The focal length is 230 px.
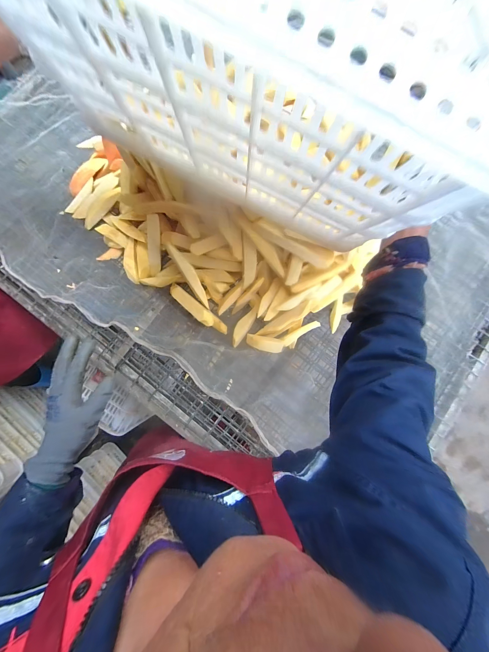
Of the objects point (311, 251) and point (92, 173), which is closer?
point (311, 251)

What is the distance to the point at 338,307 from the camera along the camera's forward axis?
1.944ft

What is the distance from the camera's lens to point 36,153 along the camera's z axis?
0.693m

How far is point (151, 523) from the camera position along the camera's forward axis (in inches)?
8.18

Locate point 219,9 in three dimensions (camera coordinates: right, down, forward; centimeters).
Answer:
(-1.5, -19.7, 14.6)

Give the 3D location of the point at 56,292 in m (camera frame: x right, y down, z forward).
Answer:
(-0.496, -0.088, 0.622)

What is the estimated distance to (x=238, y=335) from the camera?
57.3 cm

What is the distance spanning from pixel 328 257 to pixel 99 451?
4.382 feet

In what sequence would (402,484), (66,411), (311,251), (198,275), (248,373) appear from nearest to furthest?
(402,484)
(66,411)
(311,251)
(198,275)
(248,373)

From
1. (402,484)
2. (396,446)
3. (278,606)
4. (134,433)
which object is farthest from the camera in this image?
(134,433)

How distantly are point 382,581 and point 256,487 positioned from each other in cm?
11.4

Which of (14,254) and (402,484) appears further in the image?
(14,254)

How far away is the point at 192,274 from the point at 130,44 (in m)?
0.373

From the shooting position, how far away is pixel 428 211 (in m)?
0.233

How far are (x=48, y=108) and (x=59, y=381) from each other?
0.860m

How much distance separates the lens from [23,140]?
68.9 cm

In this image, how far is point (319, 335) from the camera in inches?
26.04

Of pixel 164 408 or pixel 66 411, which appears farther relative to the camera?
pixel 164 408

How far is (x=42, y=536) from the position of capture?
0.287 m

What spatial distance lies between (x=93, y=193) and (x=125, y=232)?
0.553 feet

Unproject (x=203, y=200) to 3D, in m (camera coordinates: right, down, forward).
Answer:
(-0.082, -0.255, 0.478)

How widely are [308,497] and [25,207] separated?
0.900 m

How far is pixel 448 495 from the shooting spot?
190mm
